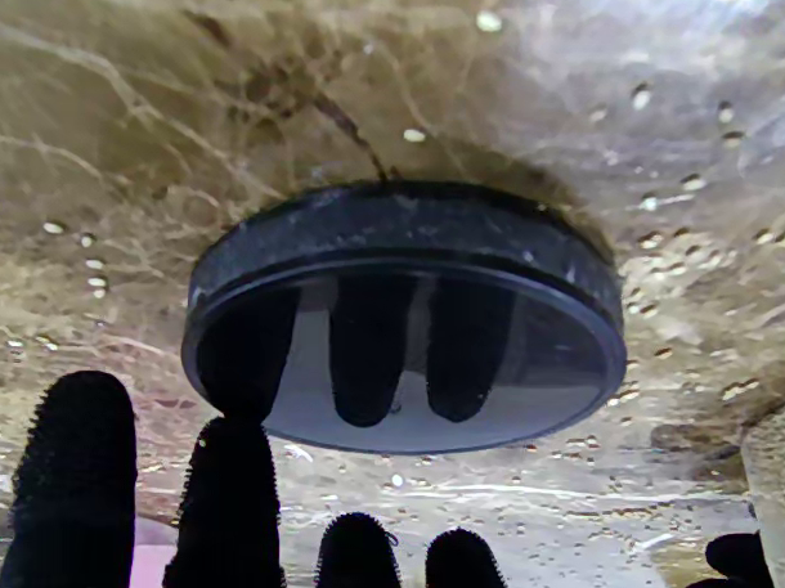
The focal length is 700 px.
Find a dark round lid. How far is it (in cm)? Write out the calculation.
Location: (407, 304)
Endpoints: (188, 317), (619, 317)
Size in pixels = 619 - 188 = 431 px
Physical size ≈ 7.5 cm
Depth = focal length · physical size / size in pixels = 700 · 7.5 / 431 = 12.2 cm
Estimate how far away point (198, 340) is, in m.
0.128
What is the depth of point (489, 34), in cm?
8.7
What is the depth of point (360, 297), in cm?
11.0
